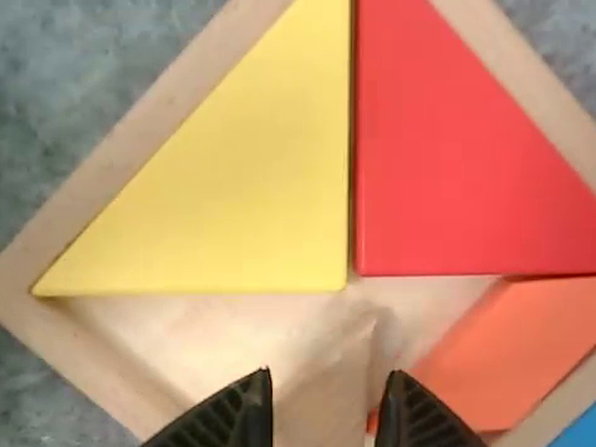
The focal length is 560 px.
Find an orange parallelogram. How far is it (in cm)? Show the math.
Location: (514, 350)
Edge pixels: (495, 284), (575, 366)
Span in pixels = sqrt((575 - 495)**2 + (366 - 284)**2) = 115 px
Actual span ~ 2.6 cm
Depth = focal length * actual span / span in pixels = 560 * 2.6 / 115 = 12.7 cm
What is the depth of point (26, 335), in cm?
12.5
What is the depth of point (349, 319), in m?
0.137
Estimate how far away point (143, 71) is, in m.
0.126
